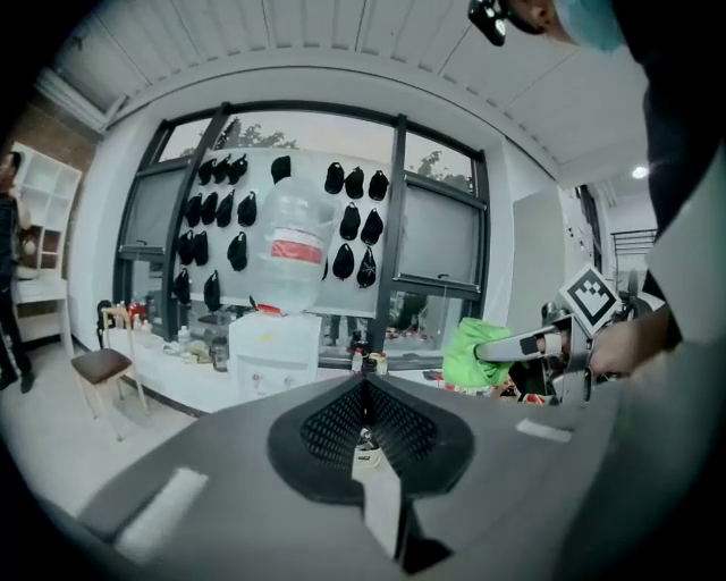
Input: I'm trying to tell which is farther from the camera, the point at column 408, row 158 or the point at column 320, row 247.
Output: I'd go with the point at column 408, row 158.
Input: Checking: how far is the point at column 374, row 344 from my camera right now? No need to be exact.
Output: 1.14 m or so.
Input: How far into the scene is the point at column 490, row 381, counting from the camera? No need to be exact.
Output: 0.17 m.
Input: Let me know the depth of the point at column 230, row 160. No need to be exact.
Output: 0.99 m, roughly.
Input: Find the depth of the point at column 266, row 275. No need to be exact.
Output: 0.51 m.
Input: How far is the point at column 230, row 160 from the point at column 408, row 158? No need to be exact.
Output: Roughly 1.51 m in a straight line.
